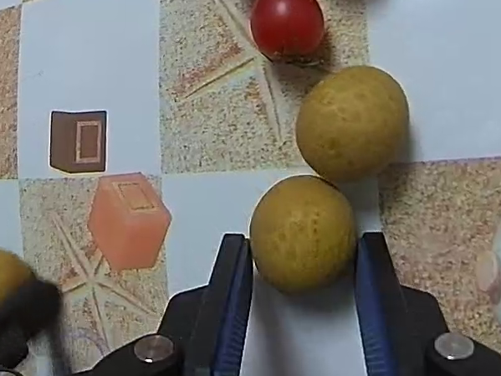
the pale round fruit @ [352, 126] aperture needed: 0.026 metres.
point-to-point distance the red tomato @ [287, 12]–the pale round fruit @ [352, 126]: 0.033 metres.
